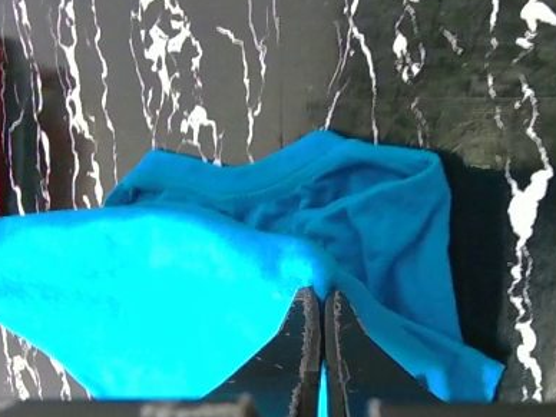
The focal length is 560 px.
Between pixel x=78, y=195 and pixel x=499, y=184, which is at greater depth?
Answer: I'd go with pixel x=78, y=195.
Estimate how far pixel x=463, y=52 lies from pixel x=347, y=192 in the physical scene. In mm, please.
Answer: ~78 millimetres
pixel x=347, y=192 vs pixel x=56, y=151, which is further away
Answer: Pixel x=56, y=151 lies farther out.
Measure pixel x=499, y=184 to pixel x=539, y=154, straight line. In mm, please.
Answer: Roughly 19 millimetres in a straight line.
